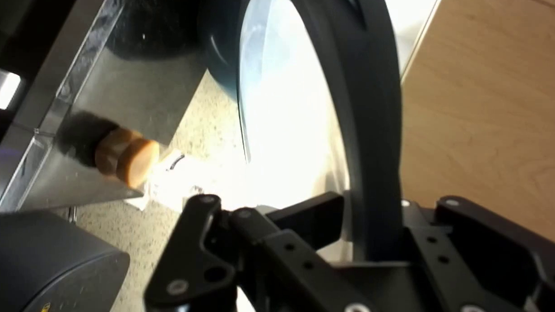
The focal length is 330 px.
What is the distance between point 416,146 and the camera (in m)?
0.400

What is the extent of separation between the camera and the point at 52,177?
15.30 inches

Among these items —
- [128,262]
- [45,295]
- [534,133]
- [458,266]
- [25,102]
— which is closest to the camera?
[458,266]

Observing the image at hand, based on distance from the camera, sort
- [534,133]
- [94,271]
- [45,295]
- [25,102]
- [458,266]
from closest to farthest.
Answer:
[458,266], [25,102], [534,133], [45,295], [94,271]

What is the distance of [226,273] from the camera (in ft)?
0.294

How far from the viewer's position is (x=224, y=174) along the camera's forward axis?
69.2cm

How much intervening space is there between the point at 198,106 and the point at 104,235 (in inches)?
12.86

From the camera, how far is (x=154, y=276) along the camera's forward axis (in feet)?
0.286

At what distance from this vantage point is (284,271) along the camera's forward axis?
87mm

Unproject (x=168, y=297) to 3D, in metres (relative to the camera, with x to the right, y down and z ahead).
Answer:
(-0.026, 0.034, 0.080)

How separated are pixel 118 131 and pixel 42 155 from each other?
116 millimetres

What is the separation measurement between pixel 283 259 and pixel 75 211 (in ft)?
2.371

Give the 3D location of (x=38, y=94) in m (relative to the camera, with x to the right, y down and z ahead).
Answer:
(-0.236, -0.061, 0.327)

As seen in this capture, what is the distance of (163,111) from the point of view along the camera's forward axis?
21.82 inches

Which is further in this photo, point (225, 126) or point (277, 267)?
point (225, 126)

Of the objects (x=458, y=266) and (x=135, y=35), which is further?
(x=135, y=35)

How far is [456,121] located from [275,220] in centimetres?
35.0

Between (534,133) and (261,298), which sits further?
(534,133)

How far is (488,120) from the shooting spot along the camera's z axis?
1.248 feet

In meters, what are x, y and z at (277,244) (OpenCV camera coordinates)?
(0.000, 0.026, 0.097)

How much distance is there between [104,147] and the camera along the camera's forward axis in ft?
1.458

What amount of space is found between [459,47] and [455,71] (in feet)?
0.088

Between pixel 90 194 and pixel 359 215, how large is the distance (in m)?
0.487
